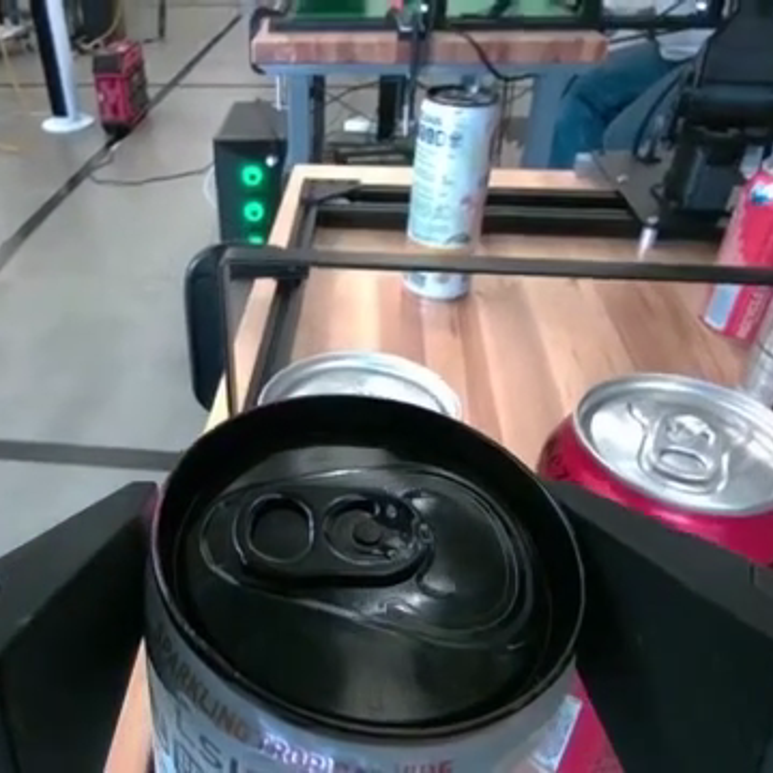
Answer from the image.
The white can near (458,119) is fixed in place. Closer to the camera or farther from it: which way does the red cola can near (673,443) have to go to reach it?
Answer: Farther
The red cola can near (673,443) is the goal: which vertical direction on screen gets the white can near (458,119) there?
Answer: Down
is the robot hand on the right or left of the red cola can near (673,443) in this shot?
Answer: Left
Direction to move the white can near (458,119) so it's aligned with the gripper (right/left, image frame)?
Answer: Left
